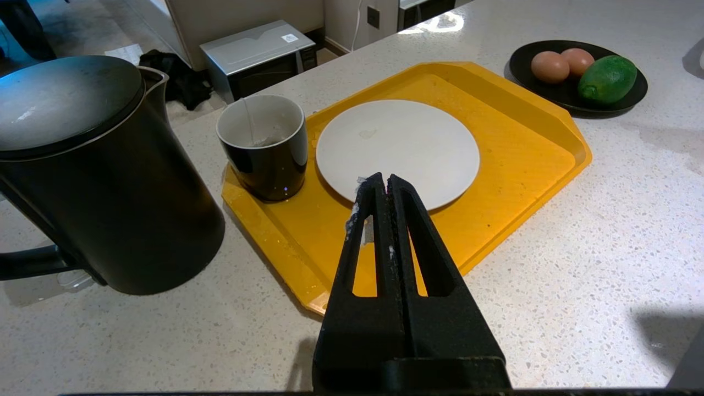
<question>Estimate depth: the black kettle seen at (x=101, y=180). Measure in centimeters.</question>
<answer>The distance between the lens and the black kettle seen at (x=101, y=180) is 25 centimeters.</answer>
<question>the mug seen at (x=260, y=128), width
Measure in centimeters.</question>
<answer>The mug seen at (x=260, y=128) has a width of 8 centimeters.</answer>
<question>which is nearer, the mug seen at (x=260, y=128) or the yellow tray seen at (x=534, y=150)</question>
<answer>Measured from the camera, the closer of the mug seen at (x=260, y=128) and the yellow tray seen at (x=534, y=150) is the mug.</answer>
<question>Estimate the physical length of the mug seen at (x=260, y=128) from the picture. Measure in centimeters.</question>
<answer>The real-world length of the mug seen at (x=260, y=128) comes to approximately 12 centimeters.</answer>
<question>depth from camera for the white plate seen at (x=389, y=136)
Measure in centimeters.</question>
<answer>The distance from the camera to the white plate seen at (x=389, y=136) is 49 centimeters.</answer>
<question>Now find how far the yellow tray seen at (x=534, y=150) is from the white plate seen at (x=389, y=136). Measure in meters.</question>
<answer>Going straight from the white plate seen at (x=389, y=136) to the yellow tray seen at (x=534, y=150) covers 0.20 meters.</answer>
